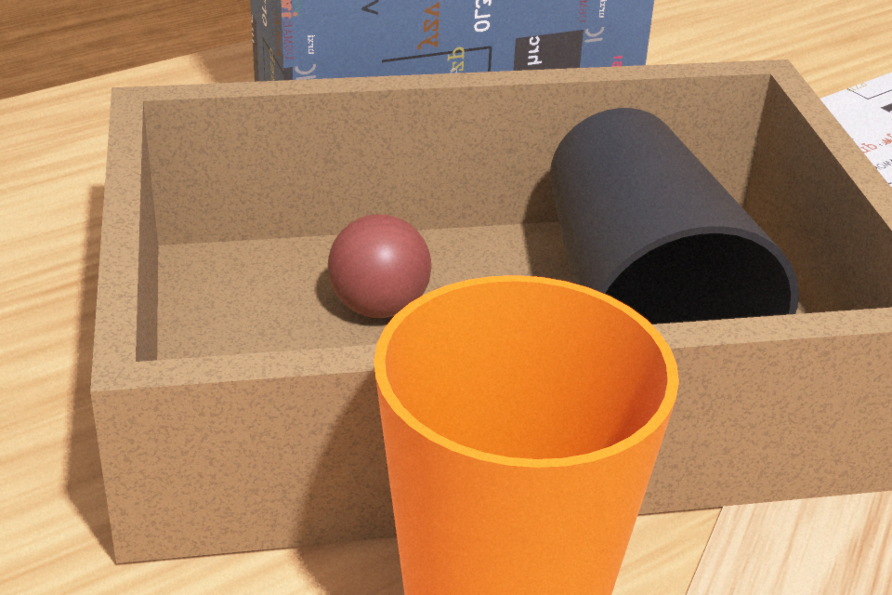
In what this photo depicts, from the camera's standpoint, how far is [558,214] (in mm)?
569

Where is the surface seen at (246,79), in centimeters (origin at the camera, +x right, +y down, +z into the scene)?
(-11.0, -12.0, 75.2)

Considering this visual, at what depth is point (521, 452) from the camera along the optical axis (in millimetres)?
437

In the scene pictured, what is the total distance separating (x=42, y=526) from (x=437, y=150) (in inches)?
9.31

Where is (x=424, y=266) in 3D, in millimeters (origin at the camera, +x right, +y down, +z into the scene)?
(-9, -13, 554)

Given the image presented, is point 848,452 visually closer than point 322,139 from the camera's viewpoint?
Yes

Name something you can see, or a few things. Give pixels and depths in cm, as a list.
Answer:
- ball [379,265]: 54.3 cm

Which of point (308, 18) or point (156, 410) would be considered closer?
point (156, 410)

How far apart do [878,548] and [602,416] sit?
0.435 feet

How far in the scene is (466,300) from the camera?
406 mm

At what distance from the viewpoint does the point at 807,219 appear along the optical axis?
58.0 cm

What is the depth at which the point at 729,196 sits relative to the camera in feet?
1.719

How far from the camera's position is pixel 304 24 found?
61.4 centimetres

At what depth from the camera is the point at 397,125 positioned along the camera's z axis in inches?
23.34

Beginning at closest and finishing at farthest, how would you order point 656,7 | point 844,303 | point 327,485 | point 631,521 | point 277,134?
point 631,521 < point 327,485 < point 844,303 < point 277,134 < point 656,7

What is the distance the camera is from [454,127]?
598 mm

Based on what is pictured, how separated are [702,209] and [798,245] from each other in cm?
11.1

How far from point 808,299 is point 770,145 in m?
0.076
